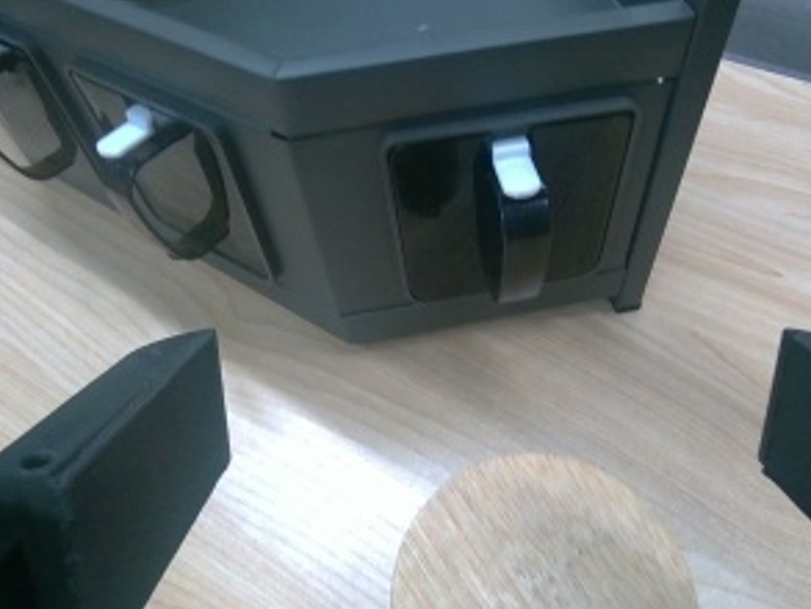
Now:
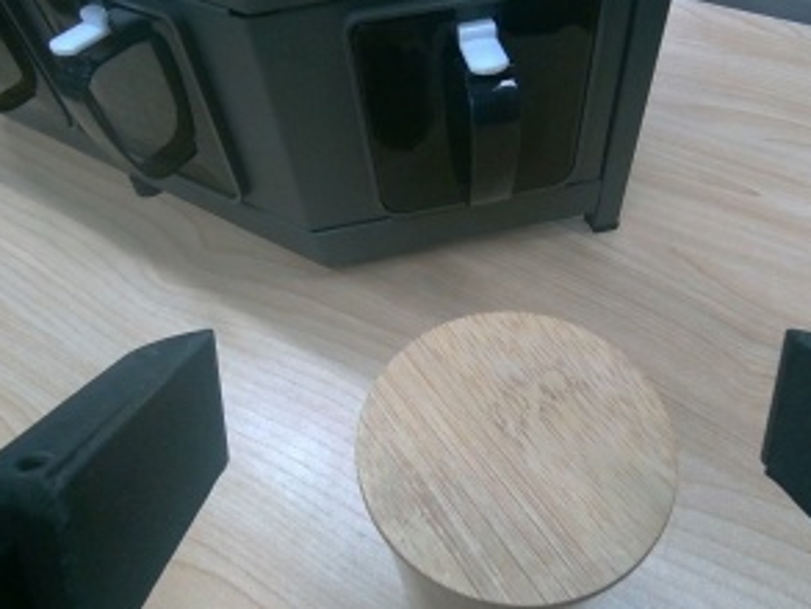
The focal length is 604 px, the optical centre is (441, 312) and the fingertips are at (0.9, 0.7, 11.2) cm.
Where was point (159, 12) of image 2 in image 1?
[202, 124]
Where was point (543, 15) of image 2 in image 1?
[577, 135]
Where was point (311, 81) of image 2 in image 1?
[347, 191]
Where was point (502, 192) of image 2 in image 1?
[531, 289]
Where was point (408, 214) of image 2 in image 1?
[435, 302]
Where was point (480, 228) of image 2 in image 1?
[505, 310]
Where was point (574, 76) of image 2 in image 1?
[604, 183]
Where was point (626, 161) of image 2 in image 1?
[651, 253]
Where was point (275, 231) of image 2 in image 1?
[304, 309]
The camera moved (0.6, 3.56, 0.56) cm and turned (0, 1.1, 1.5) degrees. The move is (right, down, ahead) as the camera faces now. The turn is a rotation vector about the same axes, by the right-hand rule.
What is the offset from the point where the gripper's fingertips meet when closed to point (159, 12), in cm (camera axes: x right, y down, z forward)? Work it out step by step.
Same point in image 1: (202, 124)
Lens distortion: small
Corrected for the turn = (202, 124) rotated by (0, -1.1, -1.5) degrees = (184, 129)
Disparity in y = 129 - 12 = 117 px
Pixels from centre = 129 - 312 = -183 px
Depth = (focal length × move down - pixels from centre × move ahead) / disparity = (604 × 3.56 - (-183) × 0.56) / 117 = (2150.24 - (-102.48)) / 117 = 2252.72 / 117 = 19.3 cm
Right of the camera ≈ -9.1 cm
Down from the camera ≈ -9.8 cm
From the fingertips = (right, down, depth) - fingertips = (-9.1, -9.8, 19.3) - (0.9, 0.7, 11.2) = (-10.0, -10.5, 8.1) cm
Is that point where the fingertips would close? no
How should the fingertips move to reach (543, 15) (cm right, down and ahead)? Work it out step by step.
Same point in image 1: (577, 135)
Lens distortion: small
Corrected for the turn = (577, 135) rotated by (0, -1.1, -1.5) degrees = (560, 132)
Disparity in y = 132 - 15 = 117 px
Pixels from centre = 132 - 312 = -180 px
Depth = (focal length × move down - pixels from centre × move ahead) / disparity = (604 × 3.56 - (-180) × 0.56) / 117 = (2150.24 - (-100.8)) / 117 = 2251.04 / 117 = 19.2 cm
Right of the camera = (x - centre x) × depth / focal length = (543 - 441) × 19.2 / 604 = 3.2 cm
Down from the camera = (y - centre y) × depth / focal length = (15 - 312) × 19.2 / 604 = -9.4 cm
From the fingertips = (right, down, depth) - fingertips = (3.2, -9.4, 19.2) - (0.9, 0.7, 11.2) = (2.3, -10.1, 8.0) cm
Is that point where the fingertips would close? no
